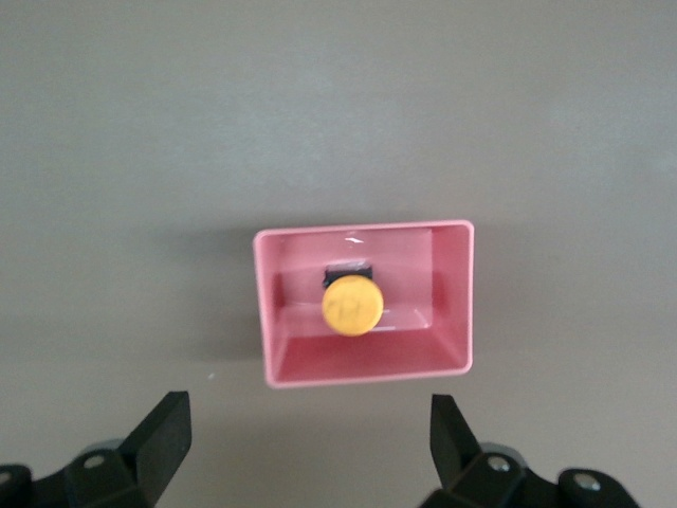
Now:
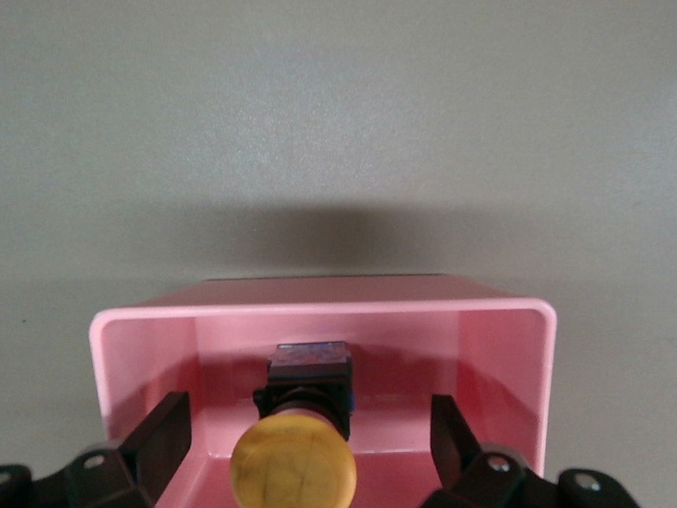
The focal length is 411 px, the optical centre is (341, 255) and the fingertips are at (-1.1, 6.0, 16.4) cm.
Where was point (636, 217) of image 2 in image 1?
[532, 185]
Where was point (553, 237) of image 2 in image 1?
[484, 198]
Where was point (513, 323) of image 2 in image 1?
[456, 237]
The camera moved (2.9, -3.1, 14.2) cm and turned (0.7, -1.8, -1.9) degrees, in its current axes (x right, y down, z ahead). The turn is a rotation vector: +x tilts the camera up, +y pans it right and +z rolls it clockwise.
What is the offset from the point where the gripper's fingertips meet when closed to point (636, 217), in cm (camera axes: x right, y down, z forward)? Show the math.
In image 1: (532, 185)
Lens distortion: small
With the camera's turn undone = (532, 185) rotated by (-0.7, 1.8, 1.9) degrees = (550, 196)
Disparity in x = 550 − 636 = -86 px
Pixels from centre = 550 − 341 = 209 px
Depth = (focal length × move right − pixels from centre × move ahead) / disparity = (411 × 2.9 − 209 × 14.2) / (-86) = (1191.9 − 2967.8) / (-86) = -1775.9 / (-86) = 20.7 cm
Right of the camera ≈ 15.1 cm
Down from the camera ≈ -1.9 cm
Offset = (right, down, depth) − fingertips = (15.1, -1.9, 20.7) − (-1.1, 6.0, 16.4) = (16.2, -7.9, 4.3) cm
Between the fingers? no
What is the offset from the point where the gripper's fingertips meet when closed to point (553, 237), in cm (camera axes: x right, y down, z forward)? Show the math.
In image 1: (484, 198)
Lens distortion: small
With the camera's turn undone = (484, 198) rotated by (-0.7, 1.8, 1.9) degrees = (500, 208)
Disparity in x = 500 − 553 = -53 px
Pixels from centre = 500 − 341 = 159 px
Depth = (focal length × move right − pixels from centre × move ahead) / disparity = (411 × 2.9 − 159 × 14.2) / (-53) = (1191.9 − 2257.8) / (-53) = -1065.9 / (-53) = 20.1 cm
Right of the camera = (x − centre x) × depth / focal length = (553 − 341) × 20.1 / 411 = 10.4 cm
Down from the camera = (y − centre y) × depth / focal length = (237 − 255) × 20.1 / 411 = -0.9 cm
Offset = (right, down, depth) − fingertips = (10.4, -0.9, 20.1) − (-1.1, 6.0, 16.4) = (11.5, -6.9, 3.7) cm
Between the fingers? no
